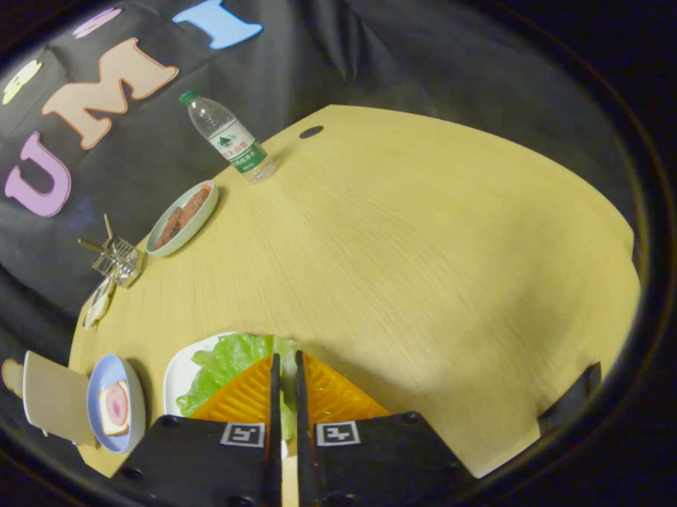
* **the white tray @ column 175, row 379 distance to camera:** 7 inches
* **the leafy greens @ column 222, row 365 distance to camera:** 7 inches
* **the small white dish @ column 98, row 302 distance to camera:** 17 inches
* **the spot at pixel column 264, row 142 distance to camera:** 23 inches
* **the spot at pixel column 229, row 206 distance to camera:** 16 inches
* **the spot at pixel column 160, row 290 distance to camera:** 13 inches
